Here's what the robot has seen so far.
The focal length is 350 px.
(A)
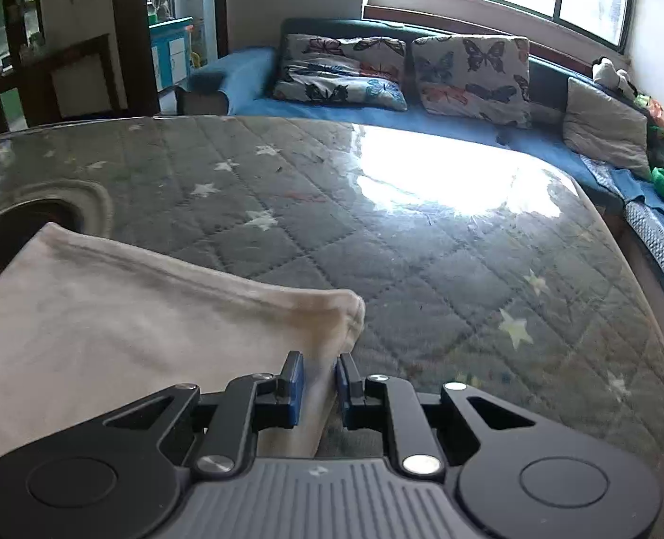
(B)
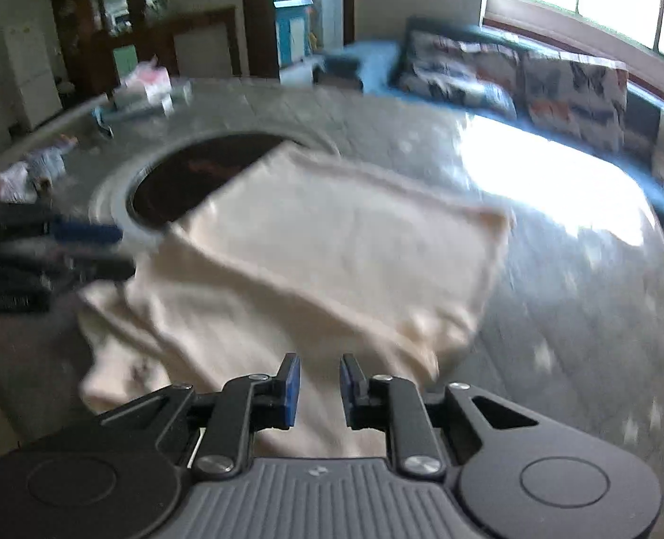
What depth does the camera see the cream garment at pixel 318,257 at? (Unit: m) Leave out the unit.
0.288
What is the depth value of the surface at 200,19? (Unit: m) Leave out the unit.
1.838
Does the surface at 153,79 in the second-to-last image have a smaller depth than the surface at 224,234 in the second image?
nope
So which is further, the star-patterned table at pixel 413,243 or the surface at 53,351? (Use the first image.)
star-patterned table at pixel 413,243
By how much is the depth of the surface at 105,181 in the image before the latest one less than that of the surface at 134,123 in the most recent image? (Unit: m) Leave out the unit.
0.242
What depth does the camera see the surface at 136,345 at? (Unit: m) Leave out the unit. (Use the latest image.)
0.217
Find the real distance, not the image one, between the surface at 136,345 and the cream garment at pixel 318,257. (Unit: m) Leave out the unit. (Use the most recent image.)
0.160
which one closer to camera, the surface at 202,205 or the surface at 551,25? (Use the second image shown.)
surface at 202,205
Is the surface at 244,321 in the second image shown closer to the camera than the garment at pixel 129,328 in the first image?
nope
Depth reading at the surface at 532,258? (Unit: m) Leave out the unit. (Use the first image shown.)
0.249
